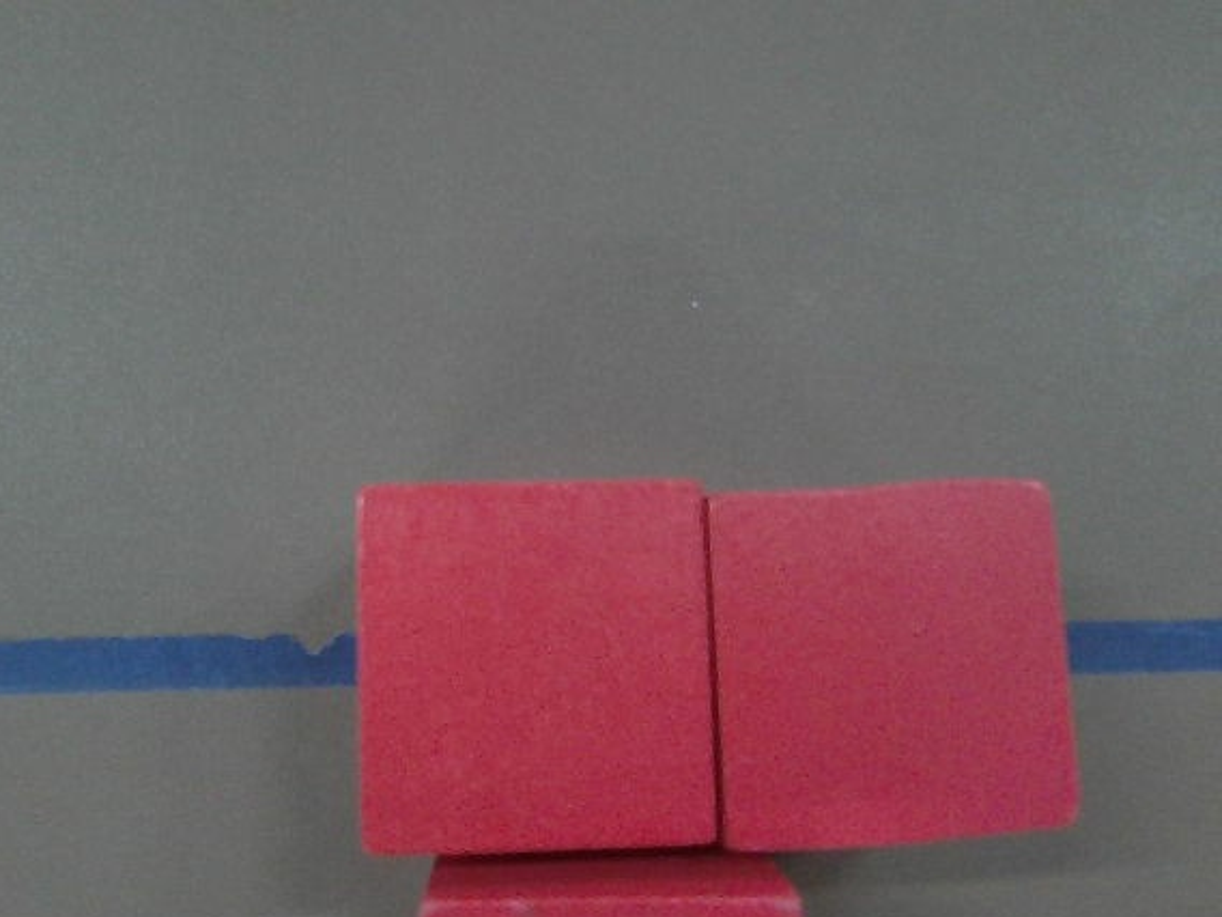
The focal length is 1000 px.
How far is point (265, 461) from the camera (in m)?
0.19
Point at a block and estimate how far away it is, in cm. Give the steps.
Position in the image: (893, 666)
Opposite edges: (881, 487), (902, 841)
Size in pixels = √((902 - 881)² + (841 - 487)²) = 355 px
True size ≈ 5.0 cm
Distance from the camera = focal length · true size / size in pixels = 1000 · 5.0 / 355 = 14.1 cm
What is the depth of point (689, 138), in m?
0.20
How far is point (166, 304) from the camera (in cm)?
19.0
